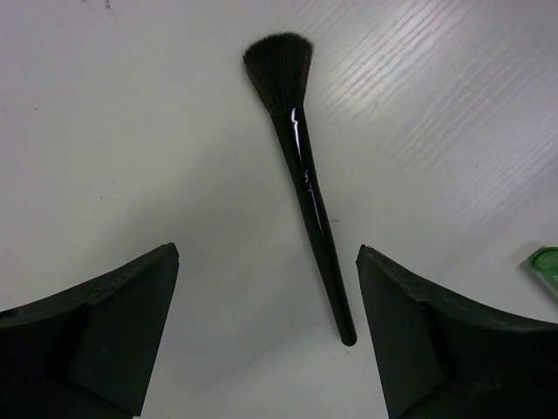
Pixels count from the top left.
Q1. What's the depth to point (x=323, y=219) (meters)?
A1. Point (x=323, y=219) sits 0.201 m from the camera.

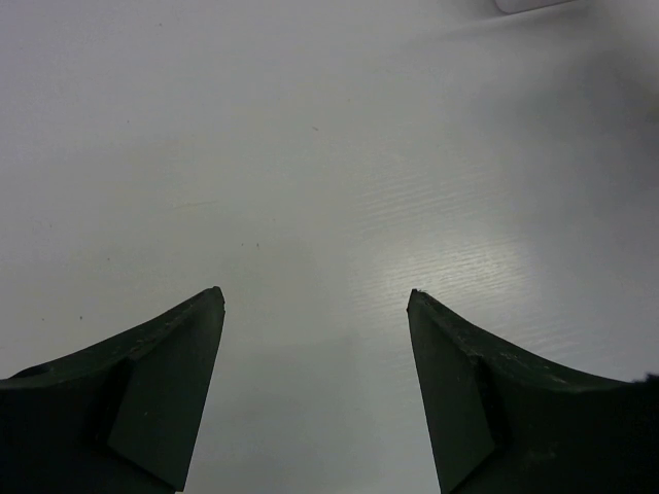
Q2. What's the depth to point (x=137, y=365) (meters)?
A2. Point (x=137, y=365) sits 0.085 m from the camera.

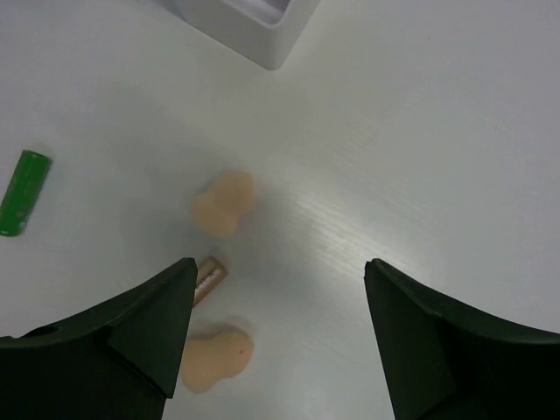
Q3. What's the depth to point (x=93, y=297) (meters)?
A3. Point (x=93, y=297) sits 0.277 m from the camera.

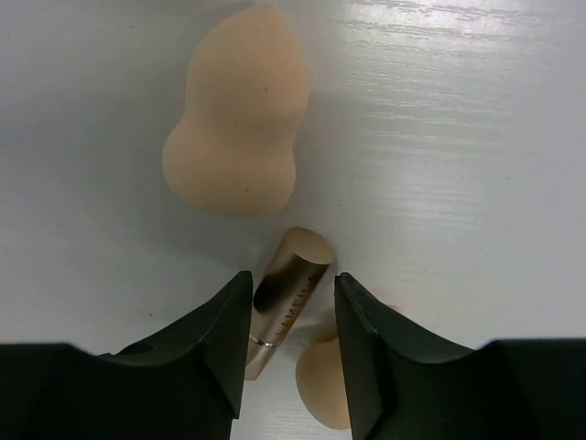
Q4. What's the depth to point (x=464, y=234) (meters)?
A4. Point (x=464, y=234) sits 0.143 m from the camera.

